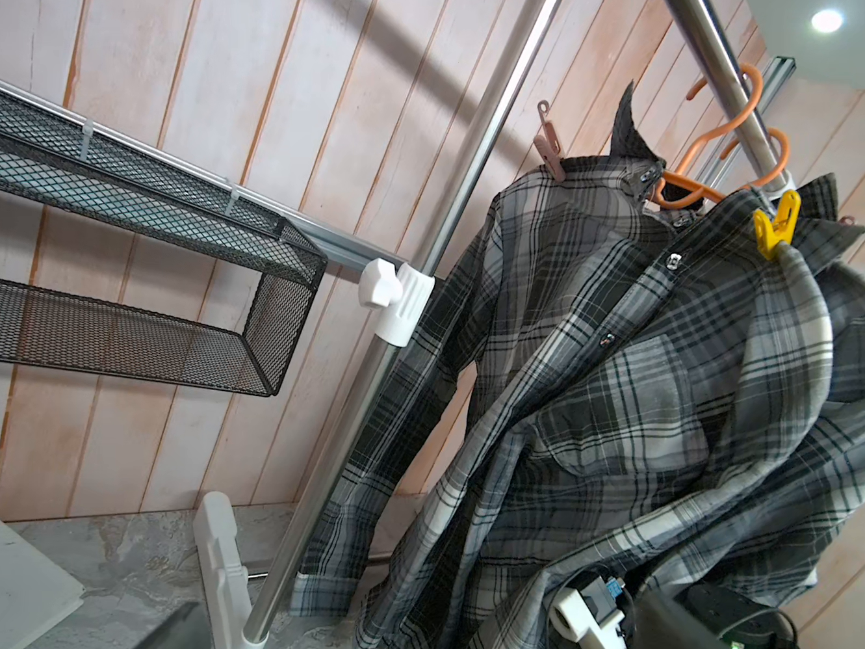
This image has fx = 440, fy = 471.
Input: If the end effector travels 55 centimeters straight along where it's pointed, does it stop short of the yellow clothespin near (774, 233)? Reply YES or NO.
Output: NO
Input: sideways and vertical correction to aim the gripper at the yellow clothespin near (774, 233) (centimeters)? No need to be exact.
Output: 26 to the right, then 2 up
